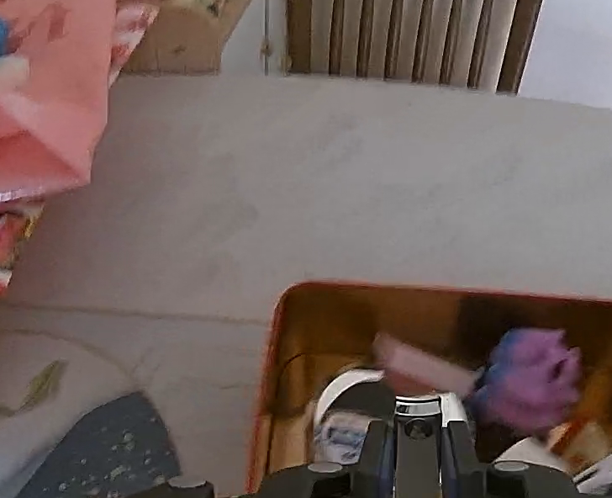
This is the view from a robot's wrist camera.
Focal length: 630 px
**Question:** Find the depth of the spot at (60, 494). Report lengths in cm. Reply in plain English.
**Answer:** The depth of the spot at (60, 494) is 27.3 centimetres.

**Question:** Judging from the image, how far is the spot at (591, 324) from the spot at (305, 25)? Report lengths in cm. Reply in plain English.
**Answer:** In the real scene, the spot at (591, 324) and the spot at (305, 25) are separated by 92.4 centimetres, point to point.

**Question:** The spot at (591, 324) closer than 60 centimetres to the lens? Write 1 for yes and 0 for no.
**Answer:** 1

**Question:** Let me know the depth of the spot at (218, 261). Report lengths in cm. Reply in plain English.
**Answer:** In this image, the depth of the spot at (218, 261) is roughly 39.8 centimetres.

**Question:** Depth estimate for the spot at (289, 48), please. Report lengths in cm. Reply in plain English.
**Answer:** Seen from the camera, the spot at (289, 48) lies at a depth of 111.5 centimetres.

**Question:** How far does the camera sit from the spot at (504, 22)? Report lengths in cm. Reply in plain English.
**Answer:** From the viewpoint of this photo, the spot at (504, 22) is 105.1 centimetres away.

